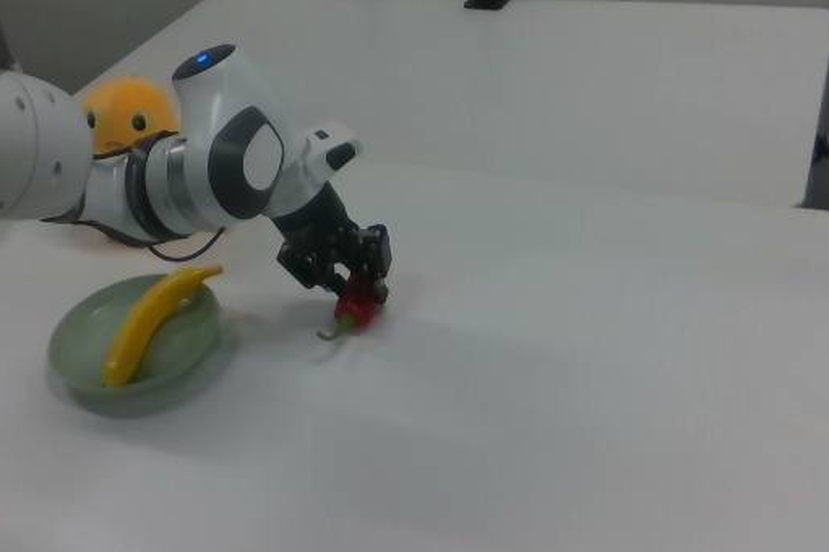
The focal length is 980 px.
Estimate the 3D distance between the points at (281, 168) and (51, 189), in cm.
32.1
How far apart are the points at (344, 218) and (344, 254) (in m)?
0.043
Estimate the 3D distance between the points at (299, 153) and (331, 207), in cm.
7.9
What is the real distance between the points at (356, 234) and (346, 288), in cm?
10.6
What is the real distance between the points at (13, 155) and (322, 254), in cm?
47.6
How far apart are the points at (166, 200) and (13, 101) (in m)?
0.246
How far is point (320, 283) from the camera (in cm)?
113.1
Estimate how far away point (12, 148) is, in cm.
65.9
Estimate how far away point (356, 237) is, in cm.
105.7
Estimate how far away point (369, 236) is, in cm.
105.4
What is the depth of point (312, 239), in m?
1.035
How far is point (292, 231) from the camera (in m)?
1.030
